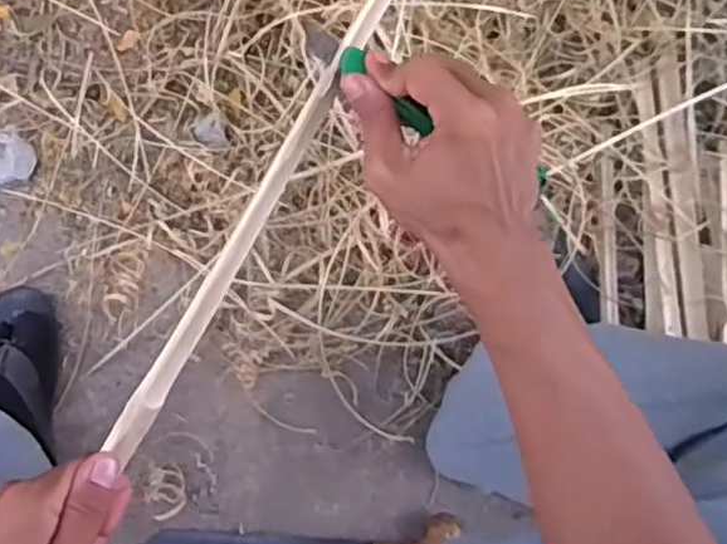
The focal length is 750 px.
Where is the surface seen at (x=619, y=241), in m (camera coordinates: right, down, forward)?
(0.291, -0.039, 0.890)

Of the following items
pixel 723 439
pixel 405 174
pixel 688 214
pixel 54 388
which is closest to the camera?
pixel 405 174

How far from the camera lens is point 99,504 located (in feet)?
1.194

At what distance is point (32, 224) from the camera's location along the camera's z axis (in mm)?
843

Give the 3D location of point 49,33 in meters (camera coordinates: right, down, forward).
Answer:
(-0.376, -0.285, 0.839)

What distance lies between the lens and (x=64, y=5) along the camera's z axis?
83.6 cm

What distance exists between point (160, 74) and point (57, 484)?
0.599 meters

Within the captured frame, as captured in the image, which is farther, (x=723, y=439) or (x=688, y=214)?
(x=688, y=214)

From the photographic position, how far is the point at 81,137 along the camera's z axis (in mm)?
843

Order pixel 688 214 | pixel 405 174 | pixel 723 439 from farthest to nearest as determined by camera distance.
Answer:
pixel 688 214 > pixel 723 439 > pixel 405 174

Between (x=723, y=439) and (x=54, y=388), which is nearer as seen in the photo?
(x=723, y=439)

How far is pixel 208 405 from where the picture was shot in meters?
0.833

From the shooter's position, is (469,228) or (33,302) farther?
(33,302)

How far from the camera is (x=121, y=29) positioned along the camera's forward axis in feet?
2.782

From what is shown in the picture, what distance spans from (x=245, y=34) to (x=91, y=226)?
0.286m

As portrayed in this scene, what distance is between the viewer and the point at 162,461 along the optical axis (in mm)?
811

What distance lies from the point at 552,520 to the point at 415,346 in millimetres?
462

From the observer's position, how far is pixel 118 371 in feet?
2.676

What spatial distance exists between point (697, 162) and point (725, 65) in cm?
13.0

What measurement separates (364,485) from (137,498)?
0.240 metres

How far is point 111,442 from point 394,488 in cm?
50.6

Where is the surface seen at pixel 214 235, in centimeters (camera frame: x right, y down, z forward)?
(-17.1, -4.3, 84.1)

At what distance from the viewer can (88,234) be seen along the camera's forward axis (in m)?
0.841
